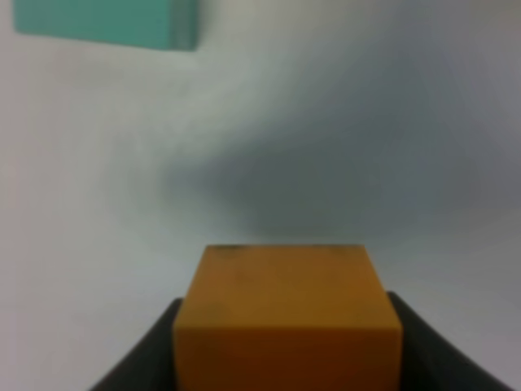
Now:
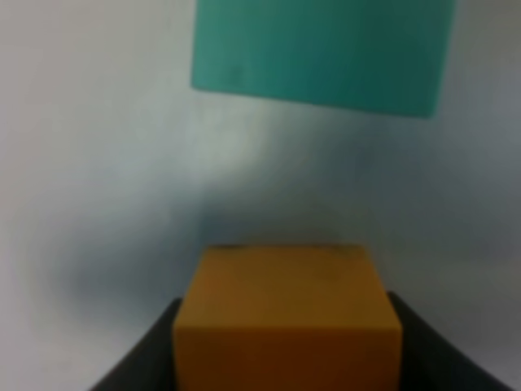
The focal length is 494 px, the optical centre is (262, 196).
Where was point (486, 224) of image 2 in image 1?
[259, 144]
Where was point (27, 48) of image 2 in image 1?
out of view
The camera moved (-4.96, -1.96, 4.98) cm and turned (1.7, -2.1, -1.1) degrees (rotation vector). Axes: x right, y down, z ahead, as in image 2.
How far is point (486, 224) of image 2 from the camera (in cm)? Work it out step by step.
In image 1: (259, 144)
Lens distortion: small
Without the rotation = (259, 144) rotated by (-1.7, 2.1, 1.1) degrees = (278, 159)
Parallax in x = 278 - 486 = -208 px
Pixels from centre = 278 - 262 = 16 px
Depth = (focal length * move right - pixels from centre * move ahead) / parallax = (494 * (-4.96) - 16 * 4.98) / (-208) = (-2450.24 - 79.68) / (-208) = -2529.92 / (-208) = 12.2 cm
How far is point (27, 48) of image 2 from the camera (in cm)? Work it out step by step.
In image 1: out of view, so can't triangulate
Depth ~ 12.4 cm
